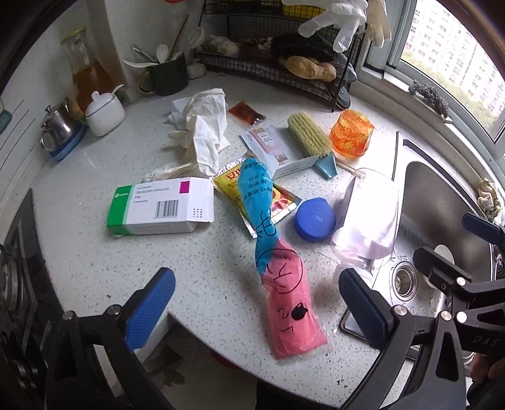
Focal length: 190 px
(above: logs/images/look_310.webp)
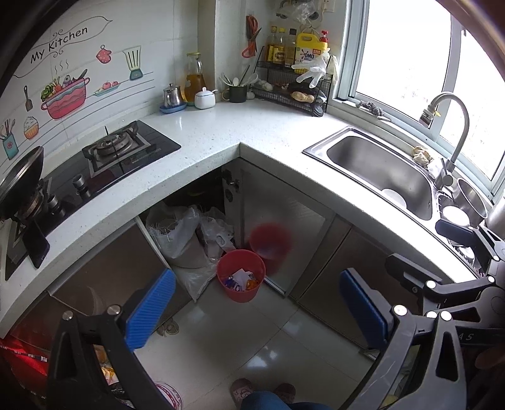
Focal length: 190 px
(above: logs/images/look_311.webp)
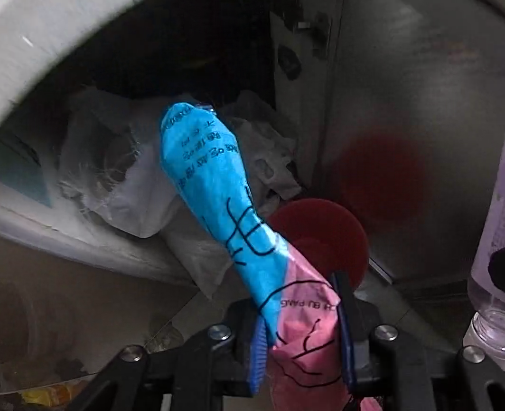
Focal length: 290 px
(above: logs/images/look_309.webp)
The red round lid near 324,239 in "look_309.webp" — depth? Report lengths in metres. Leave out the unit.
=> 0.706
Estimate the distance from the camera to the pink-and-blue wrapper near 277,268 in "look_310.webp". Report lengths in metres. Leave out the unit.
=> 0.156
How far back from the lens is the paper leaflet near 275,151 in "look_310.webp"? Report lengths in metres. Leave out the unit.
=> 0.262
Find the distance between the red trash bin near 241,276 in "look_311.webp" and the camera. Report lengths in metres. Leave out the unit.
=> 0.989
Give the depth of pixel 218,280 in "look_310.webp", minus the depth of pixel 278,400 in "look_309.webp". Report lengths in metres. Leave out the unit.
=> 0.093
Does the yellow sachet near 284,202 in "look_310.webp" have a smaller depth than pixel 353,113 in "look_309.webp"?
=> yes
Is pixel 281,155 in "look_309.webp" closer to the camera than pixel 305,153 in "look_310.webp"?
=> no
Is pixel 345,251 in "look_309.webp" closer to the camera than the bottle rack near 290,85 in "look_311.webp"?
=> yes
